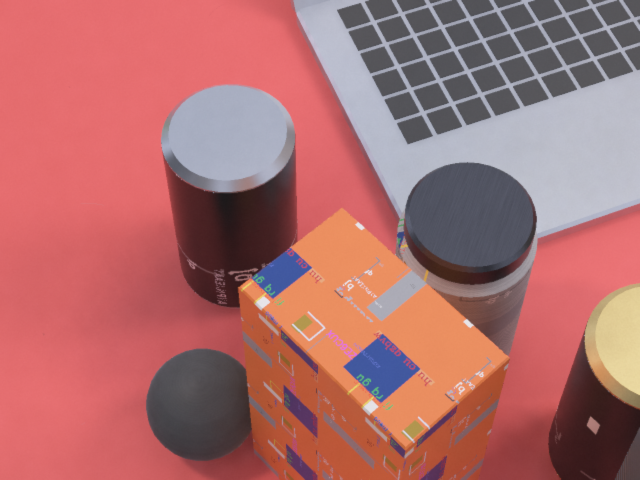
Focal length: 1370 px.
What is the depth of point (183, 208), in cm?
68.3
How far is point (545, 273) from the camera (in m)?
0.768
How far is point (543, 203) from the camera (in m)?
0.779
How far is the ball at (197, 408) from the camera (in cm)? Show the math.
Actual size ~ 5.5 cm
Endpoints: (192, 349), (202, 460)
Size in the image = sqrt((202 - 192)**2 + (460 - 349)**2) = 111 px
Depth = focal length * actual size / size in the image = 1370 * 5.5 / 111 = 67.9 cm
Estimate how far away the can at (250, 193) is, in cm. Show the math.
Actual size ~ 6.4 cm
Endpoints: (171, 203), (296, 188)
Size in the image = sqrt((296 - 171)**2 + (203 - 188)**2) = 126 px
Depth = focal length * actual size / size in the image = 1370 * 6.4 / 126 = 69.6 cm
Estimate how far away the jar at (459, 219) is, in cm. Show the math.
Actual size ~ 7.1 cm
Endpoints: (417, 182), (527, 281)
Size in the image = sqrt((527 - 417)**2 + (281 - 182)**2) = 148 px
Depth = focal length * actual size / size in the image = 1370 * 7.1 / 148 = 65.7 cm
